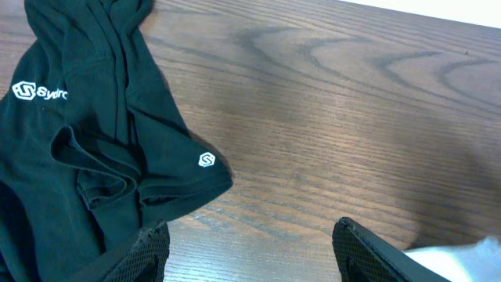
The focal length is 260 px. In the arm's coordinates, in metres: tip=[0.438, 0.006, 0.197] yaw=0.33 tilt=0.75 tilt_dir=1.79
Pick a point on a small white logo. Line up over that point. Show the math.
Small white logo: at (25, 89)
Going straight down, the gripper lands at: (232, 221)
Offset right in the picture: about -0.244 m
Offset up in the picture: about 0.142 m
Picture right, in the arm's axes = (cos(yaw), sin(yaw)) = (cos(0.33), sin(0.33)) = (0.946, 0.324)
Picture up, in the arm's axes = (-sin(yaw), cos(yaw)) = (-0.324, 0.946)
Move = offset right * picture right + offset up * picture up = -0.244 * (0.946, 0.324) + 0.142 * (-0.324, 0.946) = (-0.277, 0.055) m
Goal = tip + move = (0.438, 0.006) + (-0.277, 0.055) = (0.161, 0.061) m
Distance to move = sqrt((-0.277)^2 + 0.055^2) = 0.282 m
Already lined up (within 0.02 m)? 0.282 >= 0.02, so no
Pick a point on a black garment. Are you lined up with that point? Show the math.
Black garment: at (106, 169)
Going straight down, the gripper lands at: (232, 221)
Offset right in the picture: about -0.129 m
Offset up in the picture: about 0.049 m
Picture right, in the arm's axes = (cos(yaw), sin(yaw)) = (cos(0.33), sin(0.33)) = (0.946, 0.324)
Picture up, in the arm's axes = (-sin(yaw), cos(yaw)) = (-0.324, 0.946)
Move = offset right * picture right + offset up * picture up = -0.129 * (0.946, 0.324) + 0.049 * (-0.324, 0.946) = (-0.138, 0.005) m
Goal = tip + move = (0.438, 0.006) + (-0.138, 0.005) = (0.300, 0.011) m
Distance to move = sqrt((-0.138)^2 + 0.005^2) = 0.138 m
Lined up (within 0.02 m)? 0.138 >= 0.02, so no
